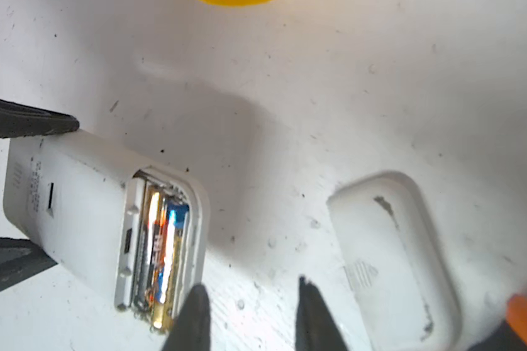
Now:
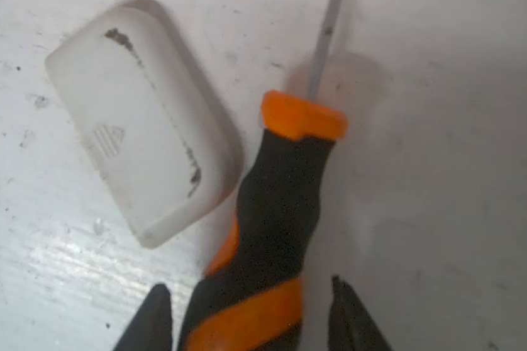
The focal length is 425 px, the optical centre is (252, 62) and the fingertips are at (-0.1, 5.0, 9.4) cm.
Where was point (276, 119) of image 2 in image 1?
[518, 325]
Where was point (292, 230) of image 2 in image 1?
out of view
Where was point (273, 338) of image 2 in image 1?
out of view
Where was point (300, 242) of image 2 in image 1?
out of view
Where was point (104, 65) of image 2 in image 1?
[369, 219]
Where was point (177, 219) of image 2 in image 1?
out of view
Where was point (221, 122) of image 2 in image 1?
[453, 290]
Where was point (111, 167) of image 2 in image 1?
[363, 294]
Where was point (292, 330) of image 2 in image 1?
out of view
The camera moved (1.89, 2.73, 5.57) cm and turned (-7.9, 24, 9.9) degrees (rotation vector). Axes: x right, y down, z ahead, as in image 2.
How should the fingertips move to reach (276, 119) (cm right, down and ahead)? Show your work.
Same point in image 1: (518, 325)
Lens distortion: small, but non-square pixels can throw off triangulation
Depth ≈ 9.3 cm
Right of the camera = (x − centre x) × depth ÷ focal length = (276 − 252) × 9.3 ÷ 425 = 0.5 cm
Down from the camera = (y − centre y) × depth ÷ focal length = (119 − 62) × 9.3 ÷ 425 = 1.2 cm
From the fingertips = (right, down, depth) − fingertips = (0.5, 1.2, 9.3) − (-0.1, 5.0, 9.4) = (0.6, -3.8, -0.1) cm
Between the fingers? no
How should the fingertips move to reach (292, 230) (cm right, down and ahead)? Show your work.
Same point in image 1: out of view, so can't triangulate
Depth ≈ 9.0 cm
Right of the camera ≈ 0.8 cm
Down from the camera ≈ 3.3 cm
From the fingertips = (right, down, depth) − fingertips = (0.8, 3.3, 9.0) − (-0.1, 5.0, 9.4) = (0.9, -1.7, -0.4) cm
Between the fingers? maybe
